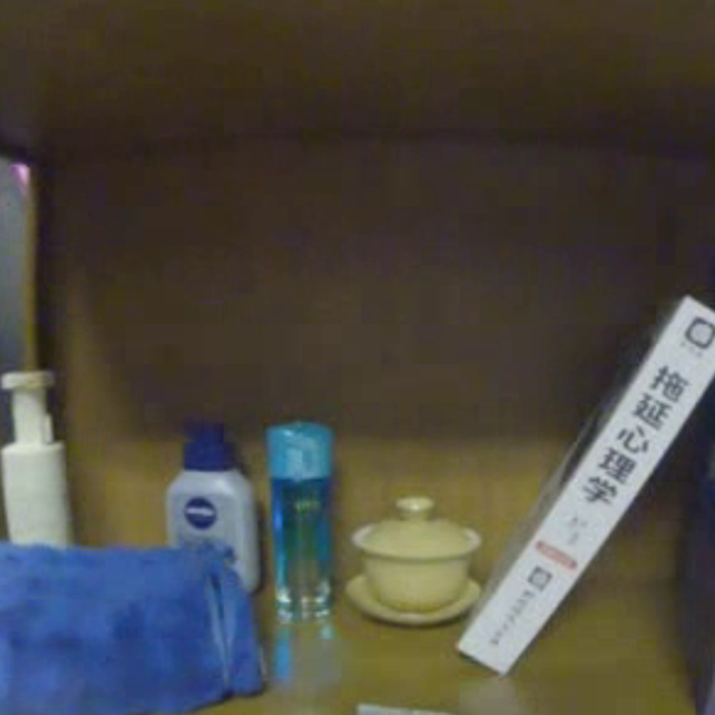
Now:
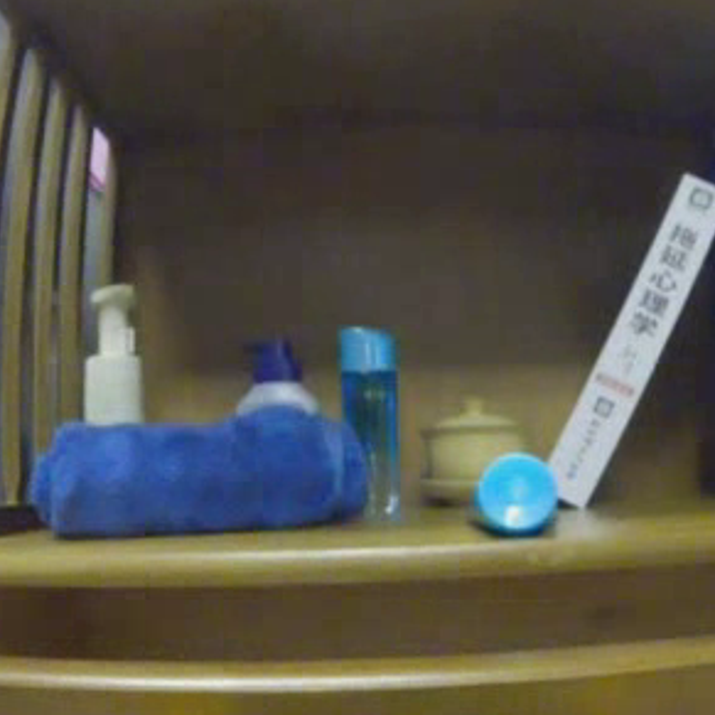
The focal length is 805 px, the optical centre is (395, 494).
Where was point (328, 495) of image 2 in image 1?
[216, 686]
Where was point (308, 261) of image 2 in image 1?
[262, 300]
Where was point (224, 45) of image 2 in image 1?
[121, 85]
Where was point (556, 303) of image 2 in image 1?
[546, 364]
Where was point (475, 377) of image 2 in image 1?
[438, 452]
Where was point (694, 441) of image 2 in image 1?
[673, 539]
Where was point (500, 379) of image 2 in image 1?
[465, 457]
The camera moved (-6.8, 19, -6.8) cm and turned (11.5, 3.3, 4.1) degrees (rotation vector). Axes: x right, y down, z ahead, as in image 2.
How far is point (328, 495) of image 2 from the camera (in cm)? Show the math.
Same point in image 1: (216, 686)
Lens distortion: too large to triangulate
Estimated depth ≈ 42.4 cm
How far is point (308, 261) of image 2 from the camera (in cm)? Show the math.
Same point in image 1: (262, 300)
Lens distortion: too large to triangulate
Estimated depth ≈ 63.4 cm
